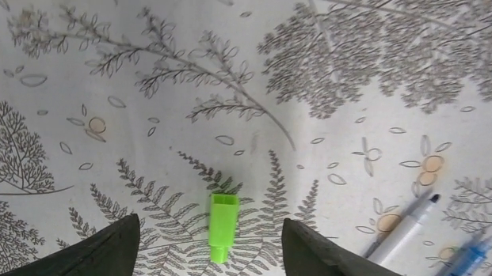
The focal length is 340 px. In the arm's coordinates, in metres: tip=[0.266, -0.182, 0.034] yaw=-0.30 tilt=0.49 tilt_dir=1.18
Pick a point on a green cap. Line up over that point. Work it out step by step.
Green cap: at (223, 202)
Spot straight below the gripper: (205, 209)
Error right in the picture ≈ 0.009 m
Error up in the picture ≈ 0.003 m
Picture right, in the arm's axes = (cos(yaw), sin(yaw)) = (cos(-0.30), sin(-0.30)) = (0.955, -0.296)
Picture up, in the arm's axes = (-sin(yaw), cos(yaw)) = (0.296, 0.955)
Move = error right · picture right + error up · picture up = 0.009 · (0.955, -0.296) + 0.003 · (0.296, 0.955) = (0.009, 0.000) m
Goal = tip + move = (0.266, -0.182) + (0.009, 0.000) = (0.275, -0.182) m
Length of the move = √(0.009² + 0.000²) = 0.009 m
Lined up before the move (within 0.02 m)? 0.009 < 0.02, so yes
